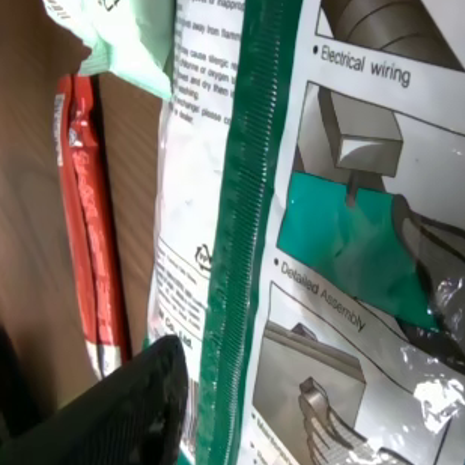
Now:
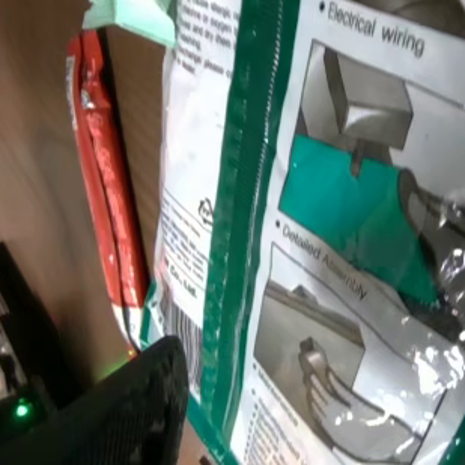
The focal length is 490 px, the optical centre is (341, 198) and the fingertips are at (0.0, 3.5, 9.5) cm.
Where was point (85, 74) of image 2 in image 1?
[73, 113]
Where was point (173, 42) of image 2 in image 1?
[170, 96]
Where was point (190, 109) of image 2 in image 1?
[187, 157]
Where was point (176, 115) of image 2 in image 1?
[173, 164]
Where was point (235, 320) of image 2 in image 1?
[233, 369]
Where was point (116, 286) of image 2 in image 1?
[92, 323]
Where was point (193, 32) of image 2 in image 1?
[191, 83]
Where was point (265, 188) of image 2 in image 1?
[264, 227]
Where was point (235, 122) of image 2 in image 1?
[234, 165]
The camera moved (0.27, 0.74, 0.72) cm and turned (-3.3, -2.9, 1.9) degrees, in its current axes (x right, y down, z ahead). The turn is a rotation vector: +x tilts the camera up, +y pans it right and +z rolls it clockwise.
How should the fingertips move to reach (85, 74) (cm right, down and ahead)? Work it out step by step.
Match in image 1: (73, 113)
Lens distortion: small
Without the rotation = (73, 113) rotated by (3.3, 2.9, -1.9) degrees = (99, 95)
Parallax in y = 95 - 74 = 21 px
Pixels from centre = 95 - 198 = -103 px
Depth = (focal length * move down - pixels from centre * move ahead) / parallax = (490 * 0.74 - (-103) * 0.72) / 21 = (362.6 - (-74.16)) / 21 = 436.76 / 21 = 20.8 cm
Right of the camera = (x - centre x) * depth / focal length = (85 - 341) * 20.8 / 490 = -10.9 cm
Down from the camera = (y - centre y) * depth / focal length = (74 - 198) * 20.8 / 490 = -5.3 cm
Offset = (right, down, depth) - fingertips = (-10.9, -5.3, 20.8) - (0.0, 3.5, 9.5) = (-10.9, -8.8, 11.3) cm
Between the fingers? no
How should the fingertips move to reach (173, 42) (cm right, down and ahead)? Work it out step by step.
Match in image 1: (170, 96)
Lens distortion: small
Without the rotation = (170, 96) rotated by (3.3, 2.9, -1.9) degrees = (192, 73)
Parallax in y = 73 - 42 = 31 px
Pixels from centre = 73 - 198 = -125 px
Depth = (focal length * move down - pixels from centre * move ahead) / parallax = (490 * 0.74 - (-125) * 0.72) / 31 = (362.6 - (-90)) / 31 = 452.6 / 31 = 14.6 cm
Right of the camera = (x - centre x) * depth / focal length = (173 - 341) * 14.6 / 490 = -5.0 cm
Down from the camera = (y - centre y) * depth / focal length = (42 - 198) * 14.6 / 490 = -4.6 cm
Offset = (right, down, depth) - fingertips = (-5.0, -4.6, 14.6) - (0.0, 3.5, 9.5) = (-5.0, -8.1, 5.1) cm
Between the fingers? no
